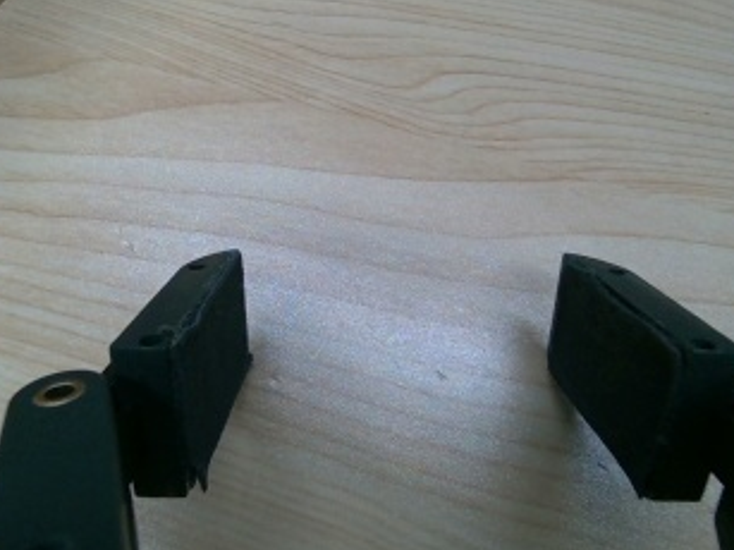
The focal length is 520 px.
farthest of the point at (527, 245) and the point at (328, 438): the point at (527, 245)
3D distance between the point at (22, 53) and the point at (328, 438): 14.1 cm
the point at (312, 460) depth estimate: 9.6 cm
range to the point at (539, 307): 11.2 cm
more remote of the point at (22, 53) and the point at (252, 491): the point at (22, 53)
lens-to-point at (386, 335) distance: 10.8 cm
